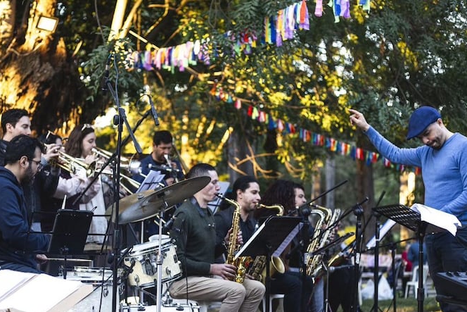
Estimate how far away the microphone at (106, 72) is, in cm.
493.6
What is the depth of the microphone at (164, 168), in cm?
784.8
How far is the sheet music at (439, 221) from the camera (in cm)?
485.5
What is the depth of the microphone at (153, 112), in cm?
493.0
